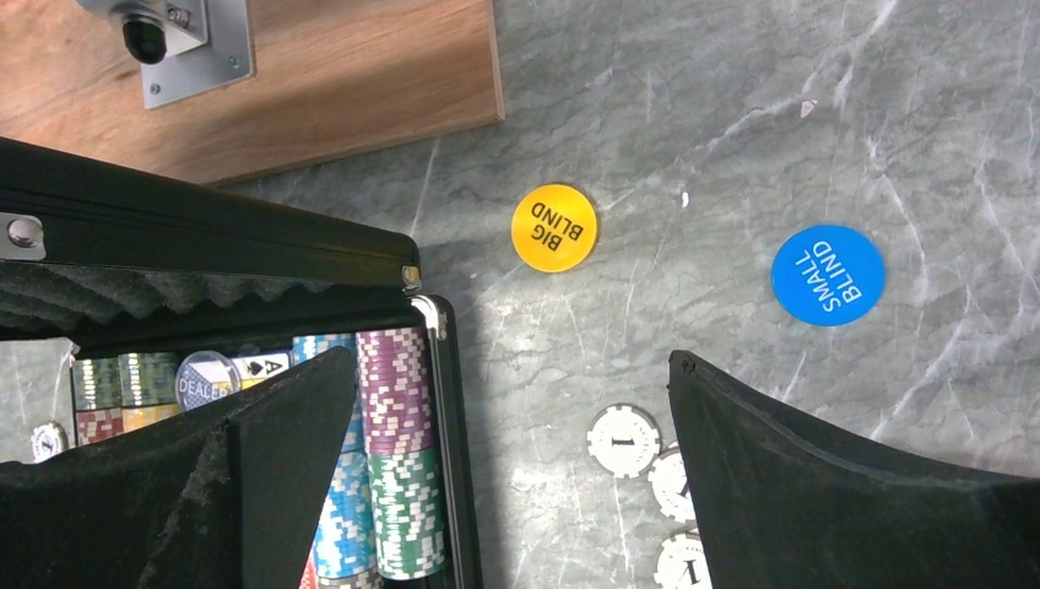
The camera sees the blue disc at <828, 266> at a depth of 26.2 cm.
Measured across, the yellow disc at <553, 217> comes to 4.9 cm.
